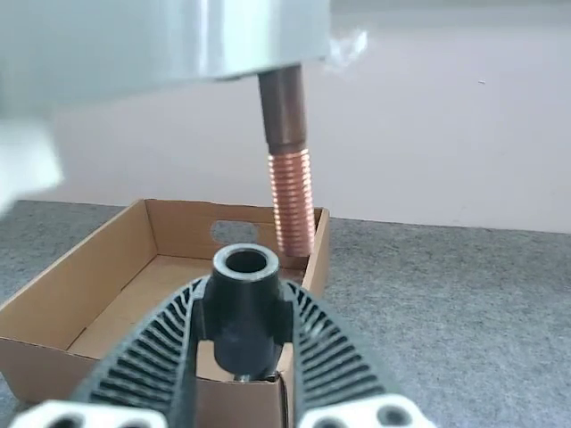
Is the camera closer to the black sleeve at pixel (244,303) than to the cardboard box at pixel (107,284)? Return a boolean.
true
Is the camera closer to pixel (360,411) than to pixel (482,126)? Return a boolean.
true
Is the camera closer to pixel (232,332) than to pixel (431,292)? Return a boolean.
true
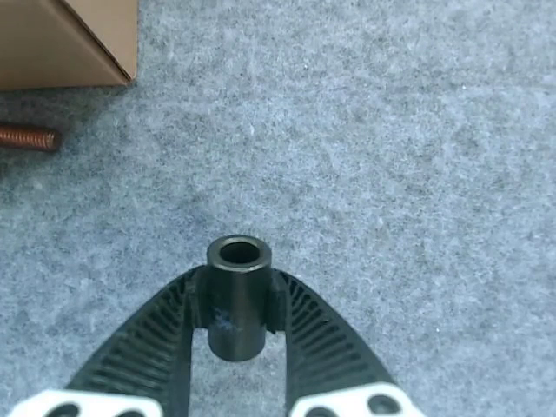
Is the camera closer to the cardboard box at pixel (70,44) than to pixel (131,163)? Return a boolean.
true
